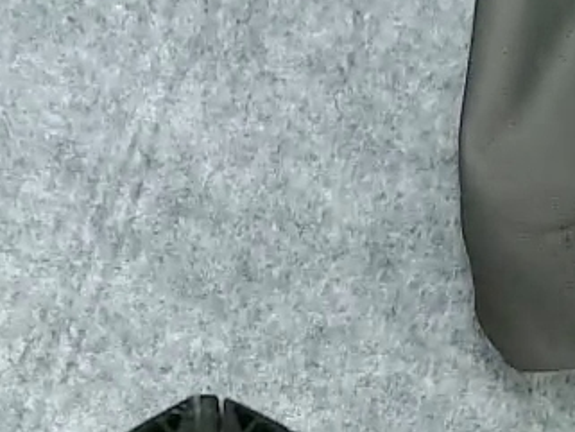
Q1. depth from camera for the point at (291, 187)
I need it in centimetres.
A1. about 22.6 centimetres

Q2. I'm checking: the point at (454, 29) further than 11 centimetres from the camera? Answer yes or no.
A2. yes

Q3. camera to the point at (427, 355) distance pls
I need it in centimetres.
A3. about 23.1 centimetres

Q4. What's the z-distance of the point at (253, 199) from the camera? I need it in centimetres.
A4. about 22.6 centimetres

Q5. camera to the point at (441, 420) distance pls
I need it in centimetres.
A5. about 23.3 centimetres

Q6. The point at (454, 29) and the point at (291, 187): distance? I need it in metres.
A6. about 0.059 metres

